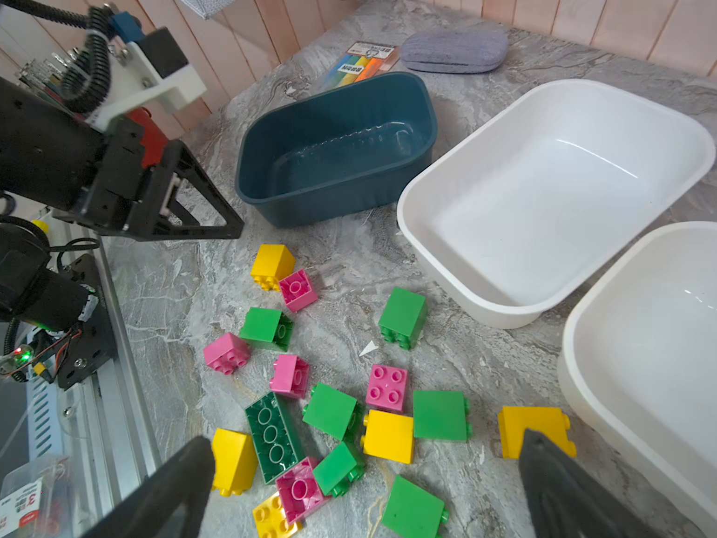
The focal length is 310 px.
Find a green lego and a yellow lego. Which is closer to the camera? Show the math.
Green lego: at (416, 513), depth ≈ 22.3 cm
Yellow lego: at (388, 441), depth ≈ 24.9 cm
Compare the depths: 22.3 < 24.9
Answer: green lego
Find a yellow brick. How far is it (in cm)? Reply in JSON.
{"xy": [233, 445], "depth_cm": 26.3}
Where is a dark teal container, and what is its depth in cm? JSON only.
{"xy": [335, 152], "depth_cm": 44.8}
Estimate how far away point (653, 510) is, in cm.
20.5
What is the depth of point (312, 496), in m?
0.248
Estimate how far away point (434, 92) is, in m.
0.465
